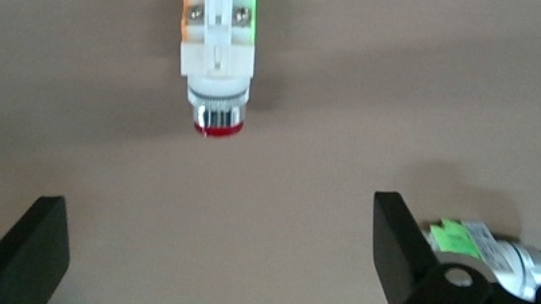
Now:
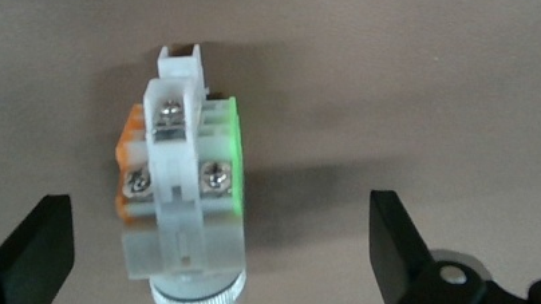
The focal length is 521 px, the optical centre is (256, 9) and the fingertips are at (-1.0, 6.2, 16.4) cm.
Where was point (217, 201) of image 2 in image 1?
[241, 29]
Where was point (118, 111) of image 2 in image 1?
out of view
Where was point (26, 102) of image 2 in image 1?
out of view
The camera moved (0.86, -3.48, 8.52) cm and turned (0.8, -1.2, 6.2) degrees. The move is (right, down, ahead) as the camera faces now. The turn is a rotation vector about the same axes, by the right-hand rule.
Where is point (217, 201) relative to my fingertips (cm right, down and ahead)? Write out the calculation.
Same point in image 1: (241, 29)
Lens distortion: small
Corrected for the turn = (241, 29) rotated by (-0.8, 1.2, -6.2) degrees = (255, 37)
Parallax in y = 37 - 201 = -164 px
Pixels from centre = 37 - 9 = 28 px
Depth = (focal length * move down - pixels from centre * move ahead) / parallax = (521 * (-3.48) - 28 * 8.52) / (-164) = (-1813.08 - 238.56) / (-164) = -2051.64 / (-164) = 12.5 cm
Right of the camera = (x - centre x) * depth / focal length = (217 - 256) * 12.5 / 521 = -0.9 cm
Down from the camera = (y - centre y) * depth / focal length = (201 - 9) * 12.5 / 521 = 4.6 cm
Offset = (right, down, depth) - fingertips = (-0.9, 4.6, 12.5) - (-1.0, 6.2, 16.4) = (0.1, -1.6, -3.9) cm
Is that point where the fingertips would close? no
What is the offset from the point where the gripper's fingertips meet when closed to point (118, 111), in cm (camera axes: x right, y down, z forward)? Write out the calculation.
Same point in image 1: out of view, so can't triangulate
Depth ~ 15.2 cm
Right of the camera = (x - centre x) * depth / focal length = (118 - 256) * 15.2 / 521 = -4.0 cm
Down from the camera = (y - centre y) * depth / focal length = (111 - 9) * 15.2 / 521 = 3.0 cm
Offset = (right, down, depth) - fingertips = (-4.0, 3.0, 15.2) - (-1.0, 6.2, 16.4) = (-3.0, -3.2, -1.2) cm
Is that point where the fingertips would close? no
